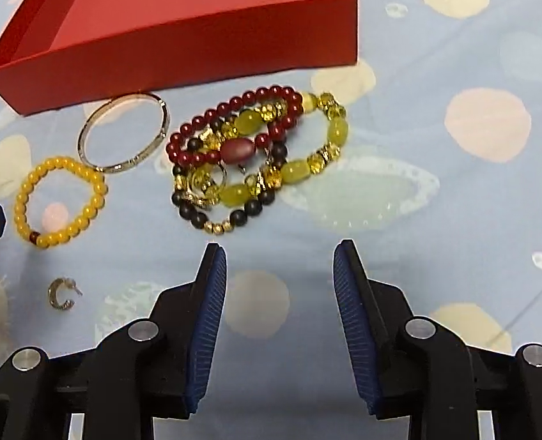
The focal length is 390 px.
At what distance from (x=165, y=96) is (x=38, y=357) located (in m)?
0.185

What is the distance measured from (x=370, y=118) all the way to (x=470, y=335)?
4.53 inches

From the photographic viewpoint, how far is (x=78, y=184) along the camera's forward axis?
0.212m

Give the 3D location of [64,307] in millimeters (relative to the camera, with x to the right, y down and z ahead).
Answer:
(-106, 49, 184)

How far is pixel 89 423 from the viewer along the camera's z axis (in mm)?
57

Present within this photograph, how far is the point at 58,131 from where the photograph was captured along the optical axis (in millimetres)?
231

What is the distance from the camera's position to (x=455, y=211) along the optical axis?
0.542 feet

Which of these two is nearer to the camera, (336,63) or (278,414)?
(278,414)

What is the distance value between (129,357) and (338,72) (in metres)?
0.183

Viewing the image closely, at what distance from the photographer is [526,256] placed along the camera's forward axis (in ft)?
0.493

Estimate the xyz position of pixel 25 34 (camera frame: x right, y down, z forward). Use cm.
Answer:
(-19.2, -13.5, 23.8)

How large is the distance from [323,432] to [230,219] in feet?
0.337

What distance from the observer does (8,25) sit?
0.716 feet

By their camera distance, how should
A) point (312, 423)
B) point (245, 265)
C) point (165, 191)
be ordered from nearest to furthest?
point (312, 423) → point (245, 265) → point (165, 191)

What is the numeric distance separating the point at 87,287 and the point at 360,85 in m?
0.179

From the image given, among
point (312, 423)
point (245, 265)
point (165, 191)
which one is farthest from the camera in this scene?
point (165, 191)

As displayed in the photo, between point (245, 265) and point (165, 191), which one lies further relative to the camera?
point (165, 191)

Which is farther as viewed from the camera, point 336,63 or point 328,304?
point 336,63

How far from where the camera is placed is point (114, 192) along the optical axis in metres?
0.205

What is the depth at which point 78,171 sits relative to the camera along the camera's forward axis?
21.1cm

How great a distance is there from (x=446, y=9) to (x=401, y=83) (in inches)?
2.91

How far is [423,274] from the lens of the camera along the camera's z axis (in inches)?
6.26

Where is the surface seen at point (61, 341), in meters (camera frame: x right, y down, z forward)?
(-0.107, 0.066, 0.178)
